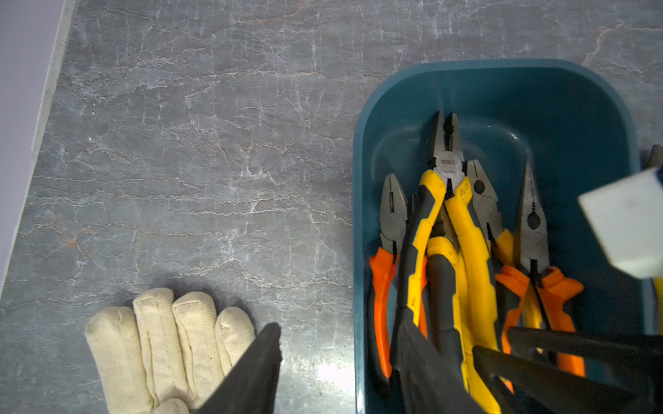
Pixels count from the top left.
Q: If I'm looking through this camera, how far away is the spot at pixel <503, 399>, in cm? Answer in a sentence.
A: In this image, the depth of the spot at pixel <503, 399> is roughly 11.1 centimeters.
Q: Would you say the spot at pixel <283, 301> or the spot at pixel <589, 129> is farther from the camera? Answer in a sentence.
A: Of the two, the spot at pixel <283, 301> and the spot at pixel <589, 129>, the farther is the spot at pixel <283, 301>.
Q: Is the spot at pixel <197, 205> more than 14 centimeters from where the picture was taken? True or false?
A: True
Q: Tell me how far it is between the spot at pixel <157, 49> and the spot at pixel <283, 301>. Report lengths in cm. Answer in a sentence.
A: The vector from the spot at pixel <157, 49> to the spot at pixel <283, 301> has a length of 25.4 centimeters.
